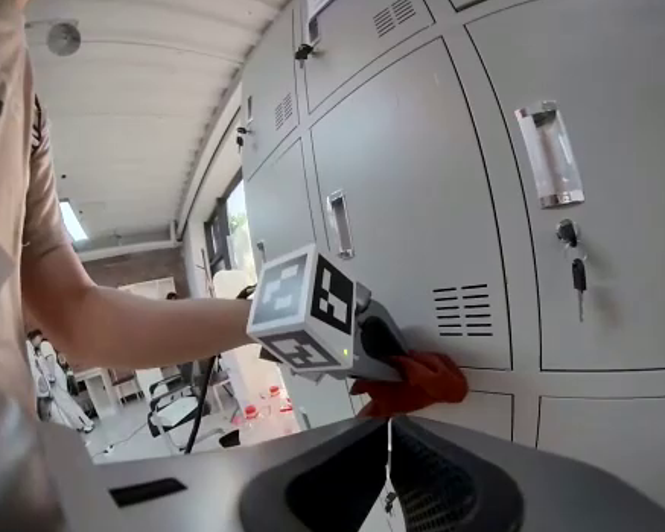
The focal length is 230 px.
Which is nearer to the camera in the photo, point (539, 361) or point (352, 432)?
point (352, 432)

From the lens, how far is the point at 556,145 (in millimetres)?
140

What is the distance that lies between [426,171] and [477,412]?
30.7 cm

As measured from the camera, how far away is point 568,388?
0.132 meters

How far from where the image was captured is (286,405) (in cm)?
121.4

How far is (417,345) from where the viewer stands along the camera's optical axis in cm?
27.5

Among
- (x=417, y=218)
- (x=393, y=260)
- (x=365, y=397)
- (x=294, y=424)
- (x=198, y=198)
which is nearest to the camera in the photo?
(x=417, y=218)

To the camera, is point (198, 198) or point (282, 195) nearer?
point (282, 195)

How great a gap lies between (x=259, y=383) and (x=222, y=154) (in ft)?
6.841

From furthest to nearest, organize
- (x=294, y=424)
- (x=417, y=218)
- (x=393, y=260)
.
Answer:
(x=294, y=424), (x=393, y=260), (x=417, y=218)

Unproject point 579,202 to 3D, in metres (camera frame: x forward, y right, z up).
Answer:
(0.130, 0.209, 0.067)

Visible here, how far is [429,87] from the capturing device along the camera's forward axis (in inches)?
9.14

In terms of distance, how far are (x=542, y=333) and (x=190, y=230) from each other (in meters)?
4.163

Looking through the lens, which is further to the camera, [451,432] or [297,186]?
[297,186]

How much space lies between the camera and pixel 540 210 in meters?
0.158

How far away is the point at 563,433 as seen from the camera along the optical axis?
0.418 ft

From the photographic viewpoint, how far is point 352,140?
33.3cm

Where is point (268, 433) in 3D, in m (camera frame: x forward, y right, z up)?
(1.036, -0.378, -0.850)

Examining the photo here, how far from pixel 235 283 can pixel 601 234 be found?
1792 millimetres

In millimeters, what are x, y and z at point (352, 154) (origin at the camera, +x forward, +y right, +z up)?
(336, 24, 167)

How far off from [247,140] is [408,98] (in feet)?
1.686

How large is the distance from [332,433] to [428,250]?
22.6cm

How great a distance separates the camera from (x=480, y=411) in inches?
8.23
